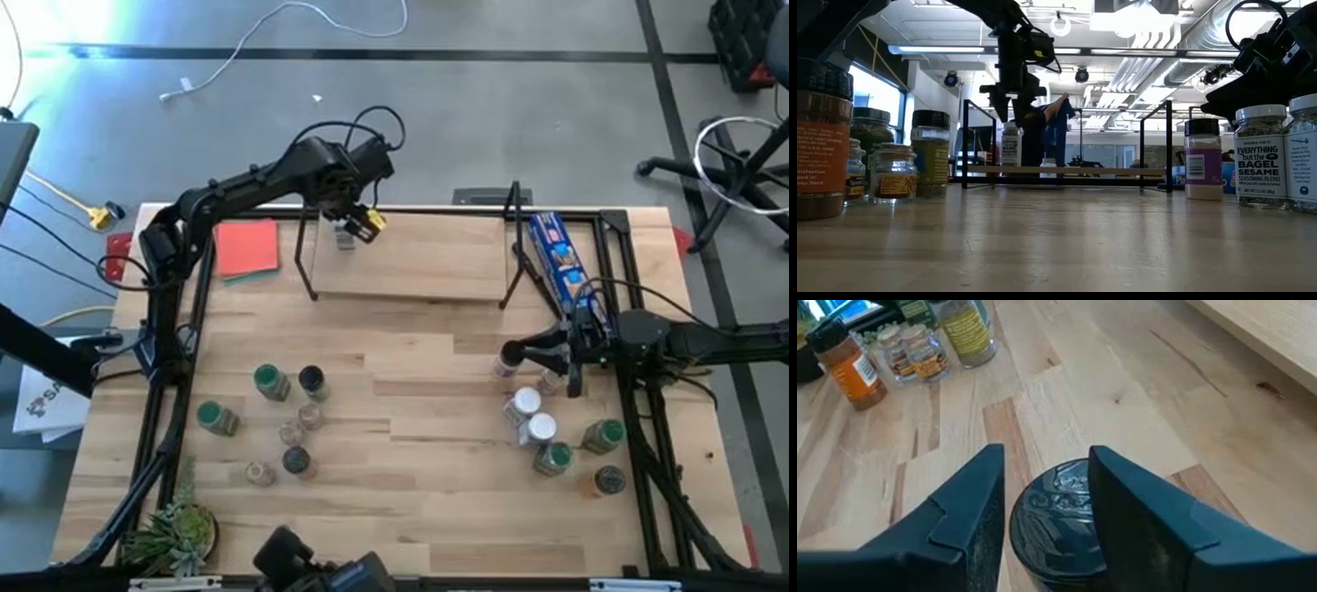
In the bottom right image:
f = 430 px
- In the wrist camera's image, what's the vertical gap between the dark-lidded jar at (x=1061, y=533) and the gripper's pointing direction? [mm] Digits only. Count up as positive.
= -25
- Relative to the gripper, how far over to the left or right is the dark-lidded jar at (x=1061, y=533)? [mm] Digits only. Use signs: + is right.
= +4
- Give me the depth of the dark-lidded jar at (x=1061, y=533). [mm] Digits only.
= 121
